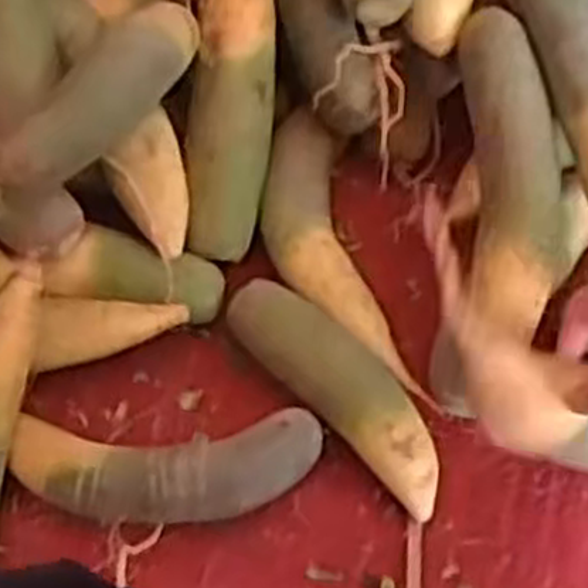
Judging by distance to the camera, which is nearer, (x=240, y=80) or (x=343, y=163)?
(x=240, y=80)

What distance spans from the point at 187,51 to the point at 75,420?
24.9cm

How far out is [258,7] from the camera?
76.1cm

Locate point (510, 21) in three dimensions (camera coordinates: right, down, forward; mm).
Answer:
(137, -172, 738)

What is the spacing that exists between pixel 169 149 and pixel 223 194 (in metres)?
0.048

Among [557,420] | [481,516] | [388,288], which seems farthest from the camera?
[388,288]

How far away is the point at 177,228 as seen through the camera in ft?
2.436

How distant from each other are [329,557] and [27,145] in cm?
30.7

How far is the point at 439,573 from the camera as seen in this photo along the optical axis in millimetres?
690

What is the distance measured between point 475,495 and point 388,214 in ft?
0.698

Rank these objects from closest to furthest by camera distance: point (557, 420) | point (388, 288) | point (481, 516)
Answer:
1. point (557, 420)
2. point (481, 516)
3. point (388, 288)

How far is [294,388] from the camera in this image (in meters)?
0.724

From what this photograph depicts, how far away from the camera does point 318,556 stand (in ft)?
2.279

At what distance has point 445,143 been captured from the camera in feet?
2.750

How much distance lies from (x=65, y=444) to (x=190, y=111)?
0.236m

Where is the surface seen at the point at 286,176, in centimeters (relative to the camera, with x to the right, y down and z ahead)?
(-0.5, -8.1, 79.2)

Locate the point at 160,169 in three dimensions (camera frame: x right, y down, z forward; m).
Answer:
(-0.087, -0.081, 0.740)

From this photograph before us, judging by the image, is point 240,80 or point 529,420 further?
point 240,80

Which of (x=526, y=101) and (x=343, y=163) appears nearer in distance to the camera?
(x=526, y=101)

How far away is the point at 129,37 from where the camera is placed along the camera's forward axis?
0.678 metres

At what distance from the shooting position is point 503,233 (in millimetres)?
679

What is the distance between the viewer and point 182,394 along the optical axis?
74.0 centimetres

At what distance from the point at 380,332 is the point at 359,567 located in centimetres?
15.5
